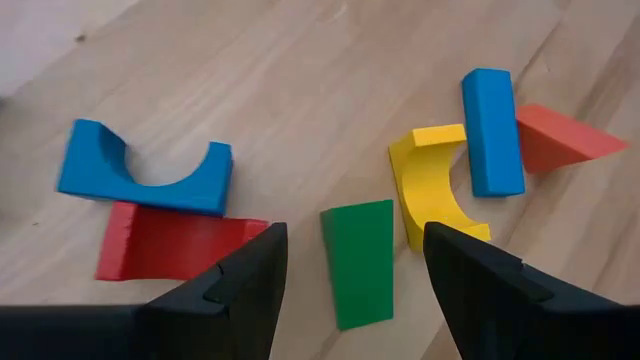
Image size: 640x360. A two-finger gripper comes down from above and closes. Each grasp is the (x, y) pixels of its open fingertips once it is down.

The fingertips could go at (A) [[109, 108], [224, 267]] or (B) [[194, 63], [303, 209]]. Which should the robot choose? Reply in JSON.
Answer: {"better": "A", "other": "slips"}

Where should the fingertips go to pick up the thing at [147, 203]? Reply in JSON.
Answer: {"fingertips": [[136, 305], [206, 125]]}

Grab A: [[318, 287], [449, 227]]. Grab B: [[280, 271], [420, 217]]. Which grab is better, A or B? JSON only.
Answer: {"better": "B", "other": "blocked"}

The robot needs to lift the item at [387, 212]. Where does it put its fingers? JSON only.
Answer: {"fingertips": [[279, 254], [421, 244]]}

